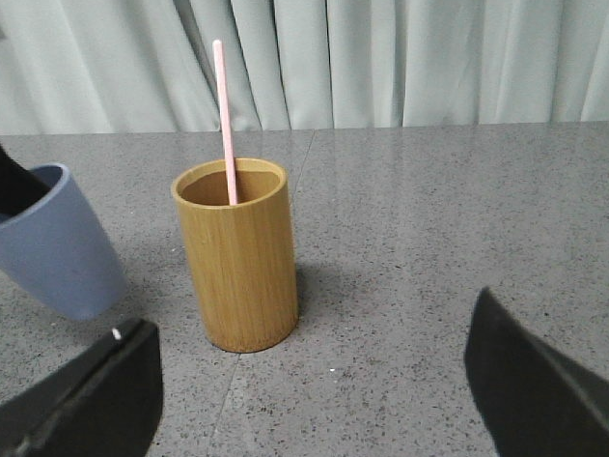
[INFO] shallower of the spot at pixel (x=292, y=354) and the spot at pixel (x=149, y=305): spot at pixel (x=292, y=354)
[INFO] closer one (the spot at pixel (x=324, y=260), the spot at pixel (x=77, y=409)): spot at pixel (x=77, y=409)
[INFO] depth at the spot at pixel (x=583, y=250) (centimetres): 44.9
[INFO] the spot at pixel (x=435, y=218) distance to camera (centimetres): 51.6
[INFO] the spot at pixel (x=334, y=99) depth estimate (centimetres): 73.8
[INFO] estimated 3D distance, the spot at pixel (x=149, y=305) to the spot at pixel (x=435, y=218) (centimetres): 30.5
